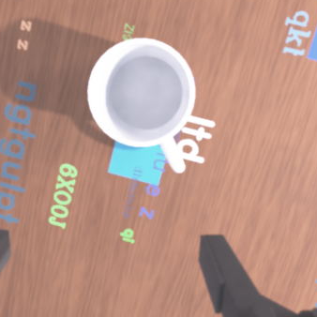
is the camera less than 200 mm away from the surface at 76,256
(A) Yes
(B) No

B

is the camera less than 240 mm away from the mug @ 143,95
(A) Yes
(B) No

B

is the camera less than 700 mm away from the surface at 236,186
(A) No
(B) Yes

B

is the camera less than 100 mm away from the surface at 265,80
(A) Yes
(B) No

B

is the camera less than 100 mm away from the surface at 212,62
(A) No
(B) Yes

A

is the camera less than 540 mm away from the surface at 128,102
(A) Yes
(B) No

A

